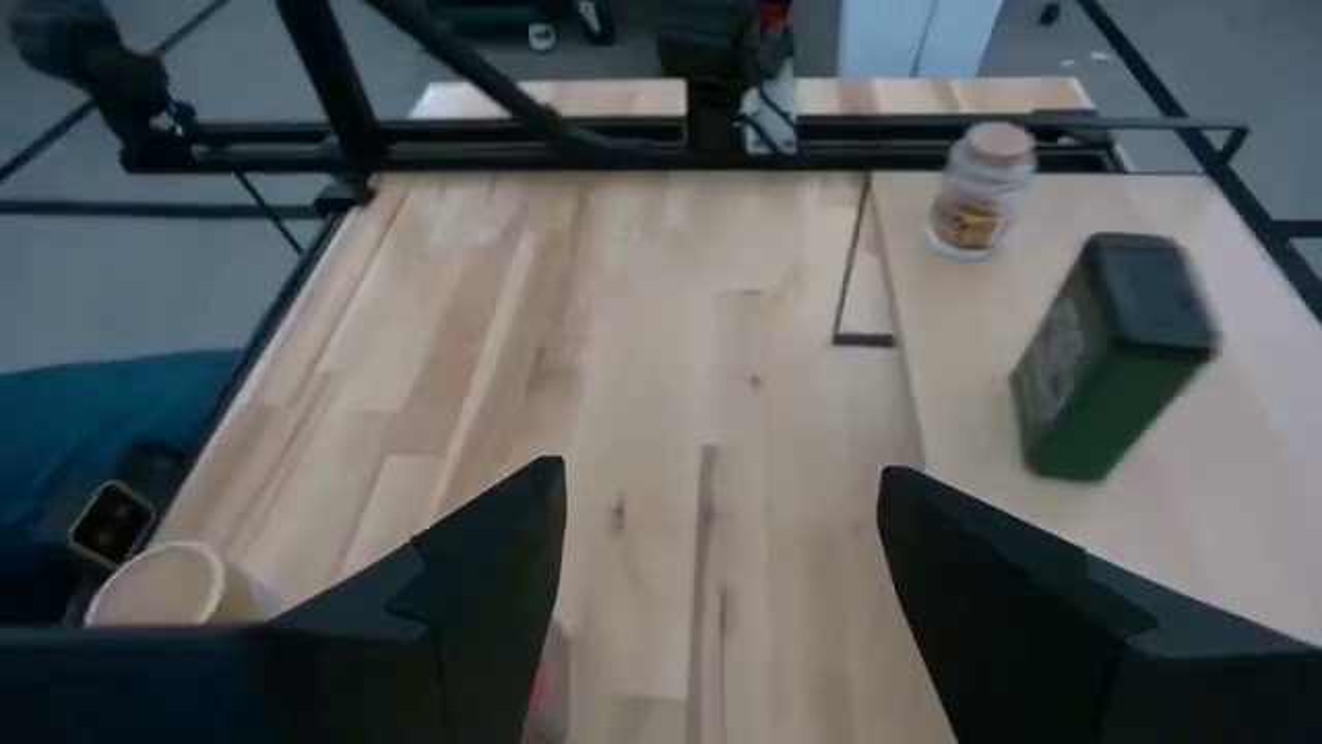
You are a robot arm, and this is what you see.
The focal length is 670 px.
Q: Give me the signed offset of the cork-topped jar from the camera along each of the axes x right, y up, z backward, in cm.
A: [15.8, 10.4, -31.9]
